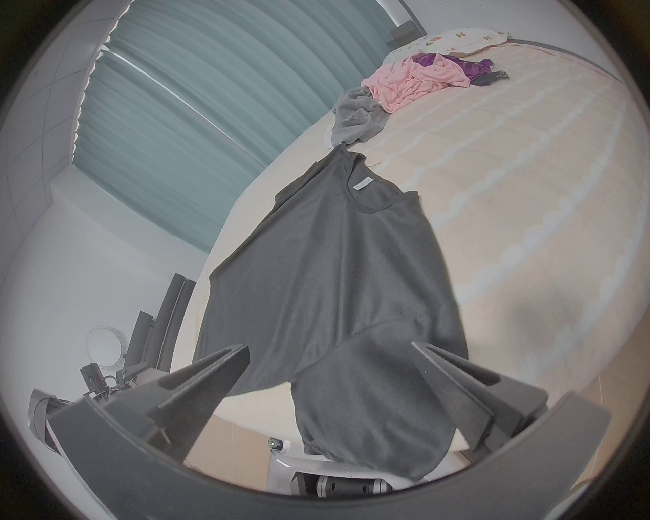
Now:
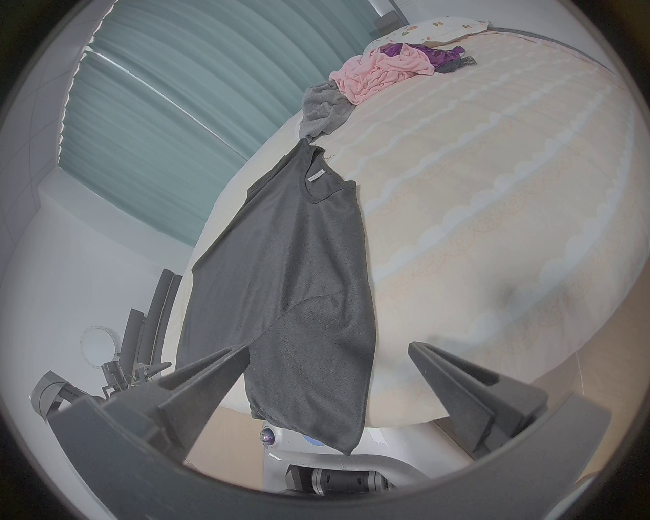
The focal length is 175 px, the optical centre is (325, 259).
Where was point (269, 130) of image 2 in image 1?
[287, 138]
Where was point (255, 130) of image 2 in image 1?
[272, 138]
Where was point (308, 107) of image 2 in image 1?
[343, 113]
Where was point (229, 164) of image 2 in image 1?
[246, 171]
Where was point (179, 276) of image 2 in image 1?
[191, 282]
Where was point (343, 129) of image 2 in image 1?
[383, 137]
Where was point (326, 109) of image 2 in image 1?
[362, 116]
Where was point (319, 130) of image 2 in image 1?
[355, 137]
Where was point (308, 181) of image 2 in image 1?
[353, 189]
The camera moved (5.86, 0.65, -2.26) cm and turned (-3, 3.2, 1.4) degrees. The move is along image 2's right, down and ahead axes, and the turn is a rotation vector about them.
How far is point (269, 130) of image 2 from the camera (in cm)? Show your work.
Same point in image 1: (287, 138)
Lens distortion: too large to triangulate
Estimated depth ≈ 128.4 cm
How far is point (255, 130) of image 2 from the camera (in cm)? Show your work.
Same point in image 1: (272, 138)
Lens distortion: too large to triangulate
Estimated depth ≈ 126.2 cm
